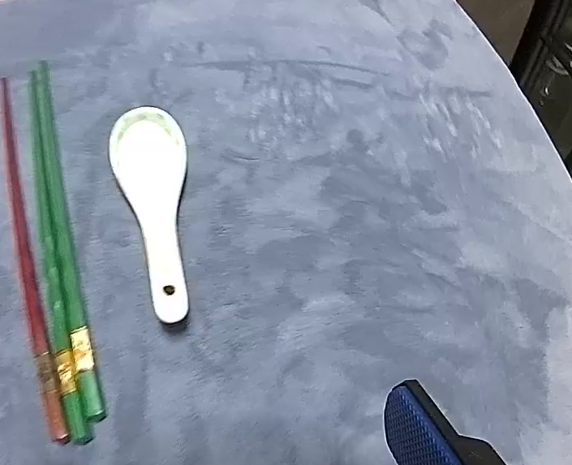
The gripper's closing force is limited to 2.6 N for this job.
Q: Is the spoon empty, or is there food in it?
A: The spoon is empty.
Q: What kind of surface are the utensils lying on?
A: A mottled blue-grey surface
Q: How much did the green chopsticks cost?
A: The photo can't tell us what the green chopsticks cost.
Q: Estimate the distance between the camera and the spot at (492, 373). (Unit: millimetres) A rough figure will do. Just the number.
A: 213
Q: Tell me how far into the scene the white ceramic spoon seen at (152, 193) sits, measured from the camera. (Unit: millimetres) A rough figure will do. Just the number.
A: 236
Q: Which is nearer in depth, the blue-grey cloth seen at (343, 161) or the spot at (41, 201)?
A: spot at (41, 201)
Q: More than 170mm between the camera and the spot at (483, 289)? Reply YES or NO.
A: YES.
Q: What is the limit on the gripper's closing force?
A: 2.6 N
